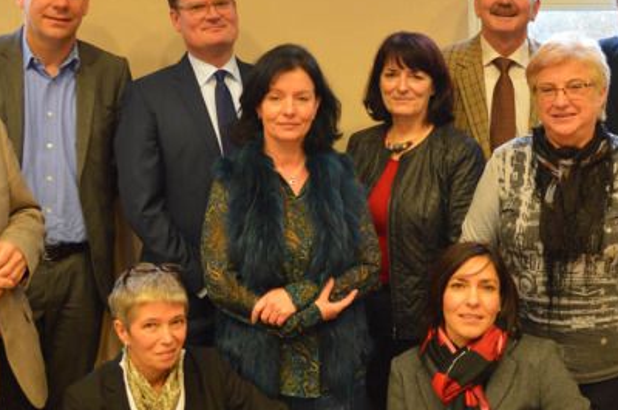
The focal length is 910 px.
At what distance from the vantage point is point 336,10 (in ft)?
10.3

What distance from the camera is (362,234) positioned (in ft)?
7.73

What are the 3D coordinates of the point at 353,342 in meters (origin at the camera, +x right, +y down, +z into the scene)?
(0.12, 0.36, 2.38)

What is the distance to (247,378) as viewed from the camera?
2.35 m

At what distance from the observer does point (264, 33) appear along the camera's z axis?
3167mm

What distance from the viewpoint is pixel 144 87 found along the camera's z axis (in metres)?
2.73

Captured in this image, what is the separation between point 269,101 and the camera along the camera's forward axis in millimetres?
2352

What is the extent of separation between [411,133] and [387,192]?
18 cm

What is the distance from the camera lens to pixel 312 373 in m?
2.36

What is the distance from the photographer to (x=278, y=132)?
2.34 meters

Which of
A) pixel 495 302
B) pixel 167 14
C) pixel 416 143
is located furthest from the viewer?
pixel 167 14

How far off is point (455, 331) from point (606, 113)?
3.53 feet

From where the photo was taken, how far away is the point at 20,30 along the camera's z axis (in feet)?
9.27

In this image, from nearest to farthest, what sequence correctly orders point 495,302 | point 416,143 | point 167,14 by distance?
point 495,302, point 416,143, point 167,14

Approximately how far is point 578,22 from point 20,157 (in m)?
2.05

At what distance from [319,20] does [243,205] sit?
1.07 m

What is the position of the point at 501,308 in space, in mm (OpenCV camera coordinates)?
(450, 242, 2105)

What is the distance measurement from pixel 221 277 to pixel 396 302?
50 cm

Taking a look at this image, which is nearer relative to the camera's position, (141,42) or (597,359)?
(597,359)

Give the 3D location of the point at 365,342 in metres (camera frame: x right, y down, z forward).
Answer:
(0.15, 0.36, 2.41)

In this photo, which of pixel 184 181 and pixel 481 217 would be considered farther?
pixel 184 181

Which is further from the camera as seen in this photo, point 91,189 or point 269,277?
point 91,189

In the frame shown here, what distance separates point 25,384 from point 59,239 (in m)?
0.56
